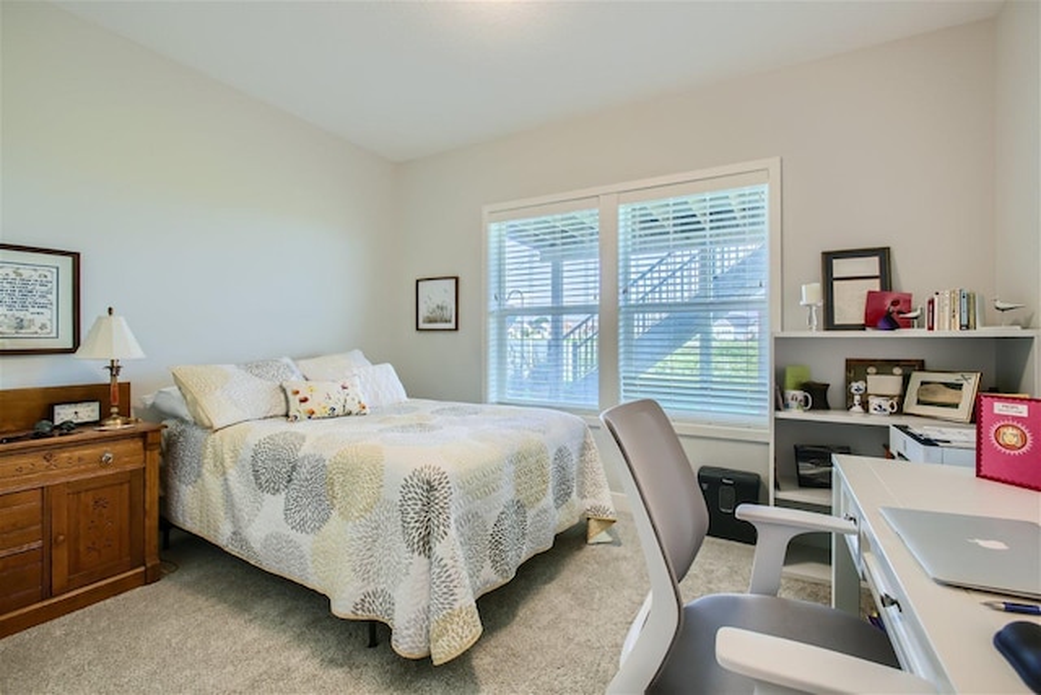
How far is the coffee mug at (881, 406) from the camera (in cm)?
231.4
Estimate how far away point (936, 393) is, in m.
2.215
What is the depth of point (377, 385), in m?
3.164
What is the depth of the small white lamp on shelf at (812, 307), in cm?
241.0
